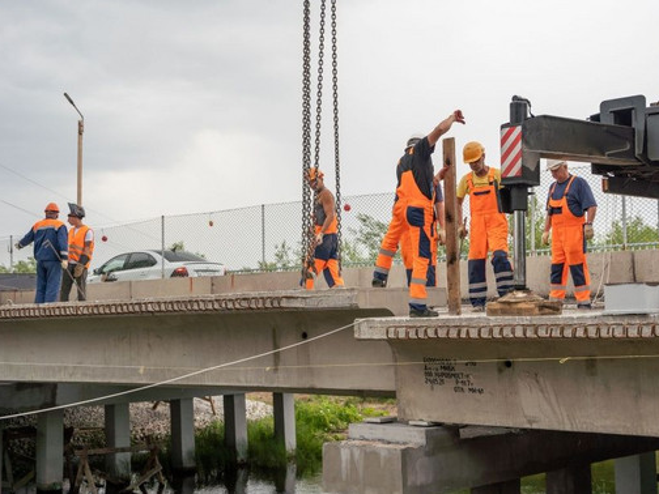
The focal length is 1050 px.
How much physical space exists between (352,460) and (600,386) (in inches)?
85.6

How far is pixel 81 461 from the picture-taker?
21.3 metres

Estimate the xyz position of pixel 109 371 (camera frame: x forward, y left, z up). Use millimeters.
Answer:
(13305, 2788, -1580)

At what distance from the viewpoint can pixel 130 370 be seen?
13.0 meters

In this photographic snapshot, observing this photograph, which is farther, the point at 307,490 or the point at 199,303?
the point at 307,490

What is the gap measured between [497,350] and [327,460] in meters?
1.75

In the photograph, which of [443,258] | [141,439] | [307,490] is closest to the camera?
[443,258]

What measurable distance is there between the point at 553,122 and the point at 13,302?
18.5 metres

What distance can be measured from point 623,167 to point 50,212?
9753 mm

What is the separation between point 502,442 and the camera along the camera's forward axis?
9.27 meters

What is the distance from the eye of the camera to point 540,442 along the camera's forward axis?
9777 mm

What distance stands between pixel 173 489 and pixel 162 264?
5026mm

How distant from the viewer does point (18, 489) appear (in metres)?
21.5

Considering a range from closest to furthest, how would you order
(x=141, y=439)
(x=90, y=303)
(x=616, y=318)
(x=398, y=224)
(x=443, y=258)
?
(x=616, y=318), (x=398, y=224), (x=90, y=303), (x=443, y=258), (x=141, y=439)

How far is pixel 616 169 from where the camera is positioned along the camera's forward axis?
10.1 metres

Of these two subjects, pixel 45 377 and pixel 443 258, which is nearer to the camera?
pixel 45 377

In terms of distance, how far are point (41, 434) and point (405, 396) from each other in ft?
45.3

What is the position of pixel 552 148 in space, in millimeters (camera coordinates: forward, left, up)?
(8506, -1818, 805)

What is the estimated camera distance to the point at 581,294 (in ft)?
38.4

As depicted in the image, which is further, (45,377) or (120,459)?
(120,459)

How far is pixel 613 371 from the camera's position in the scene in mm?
7432

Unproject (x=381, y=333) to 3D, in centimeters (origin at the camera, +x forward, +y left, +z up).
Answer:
(836, -41, -69)

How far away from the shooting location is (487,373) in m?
8.25
